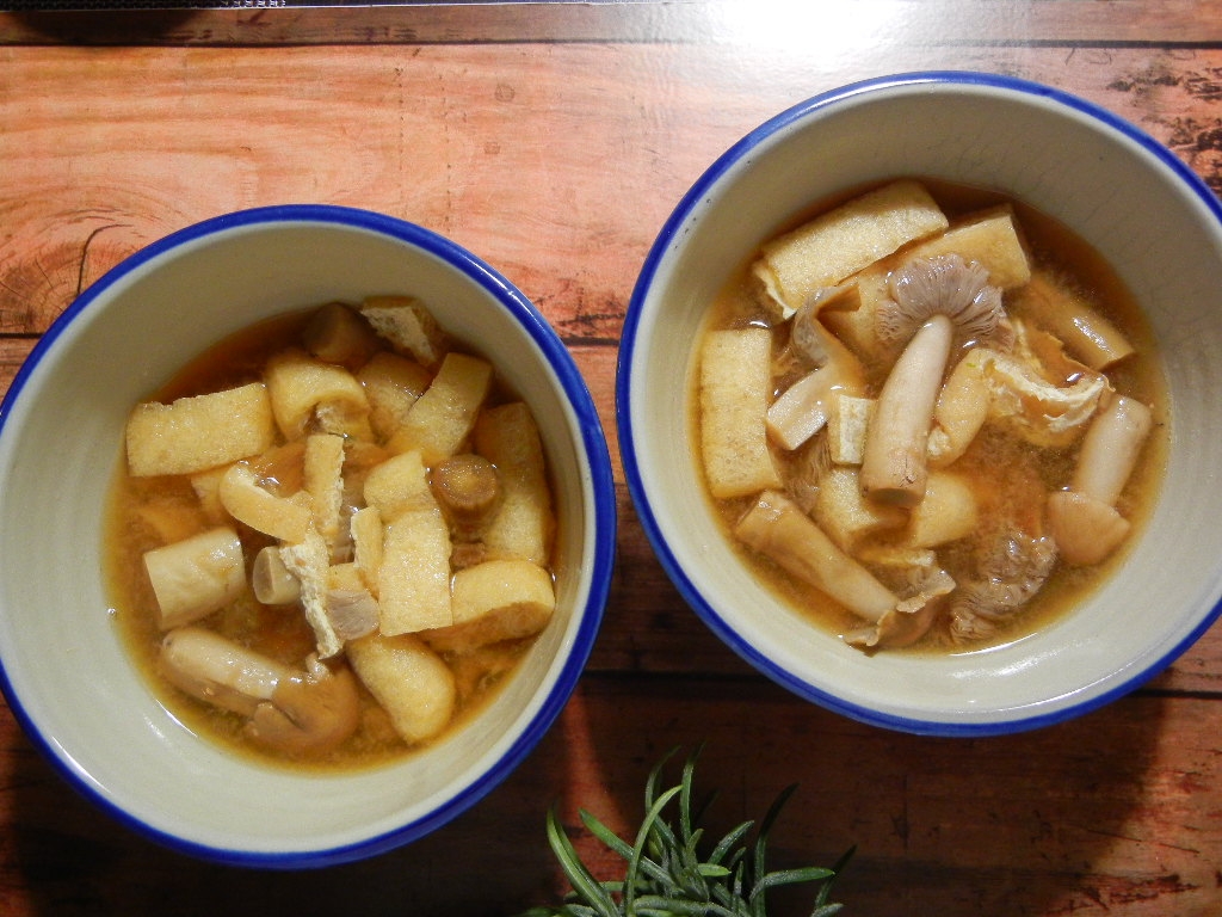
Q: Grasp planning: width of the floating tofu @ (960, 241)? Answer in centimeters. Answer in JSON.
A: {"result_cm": 1.8}
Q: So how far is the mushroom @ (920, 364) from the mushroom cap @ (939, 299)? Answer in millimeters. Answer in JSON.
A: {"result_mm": 13}
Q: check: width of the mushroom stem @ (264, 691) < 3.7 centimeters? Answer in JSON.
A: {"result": true}
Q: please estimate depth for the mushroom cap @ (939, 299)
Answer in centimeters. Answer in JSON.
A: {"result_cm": 27.8}
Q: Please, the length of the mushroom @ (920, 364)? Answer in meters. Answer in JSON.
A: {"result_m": 0.049}
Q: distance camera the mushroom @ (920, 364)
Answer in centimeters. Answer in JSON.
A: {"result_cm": 27.9}
